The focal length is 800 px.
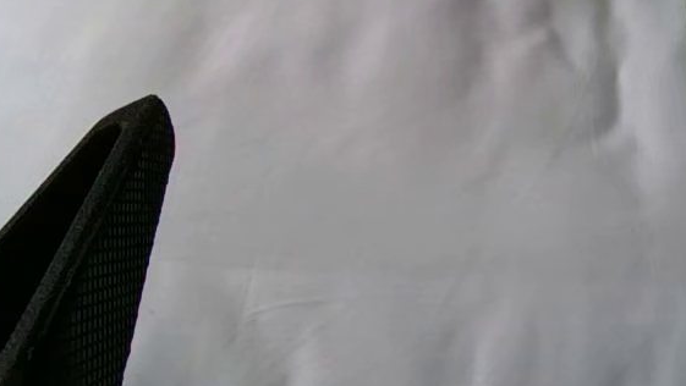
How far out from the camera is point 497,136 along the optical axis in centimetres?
32.8

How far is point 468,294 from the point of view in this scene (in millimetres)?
297

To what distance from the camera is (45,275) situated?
9.6 cm

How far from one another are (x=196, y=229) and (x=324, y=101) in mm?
77

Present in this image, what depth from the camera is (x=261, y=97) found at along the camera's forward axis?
331mm

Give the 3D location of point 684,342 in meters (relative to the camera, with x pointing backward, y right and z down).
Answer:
(-0.292, 0.127, 0.056)

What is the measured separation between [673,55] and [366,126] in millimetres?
153

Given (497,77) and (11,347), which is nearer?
(11,347)

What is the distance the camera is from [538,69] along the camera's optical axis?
35.1 cm

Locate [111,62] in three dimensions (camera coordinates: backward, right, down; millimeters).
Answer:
(-336, -95, -54)

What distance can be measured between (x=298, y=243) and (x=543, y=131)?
115mm

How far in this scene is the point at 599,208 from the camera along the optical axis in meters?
0.309

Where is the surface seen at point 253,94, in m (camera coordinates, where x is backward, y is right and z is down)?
(-0.331, -0.037, -0.041)

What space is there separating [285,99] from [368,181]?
0.052 m

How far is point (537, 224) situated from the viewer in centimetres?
30.5

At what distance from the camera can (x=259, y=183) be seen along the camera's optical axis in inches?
12.13

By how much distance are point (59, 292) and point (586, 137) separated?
0.274 m

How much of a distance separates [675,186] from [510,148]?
6.9 centimetres

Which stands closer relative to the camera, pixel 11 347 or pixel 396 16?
pixel 11 347

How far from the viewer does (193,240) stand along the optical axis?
0.293 metres
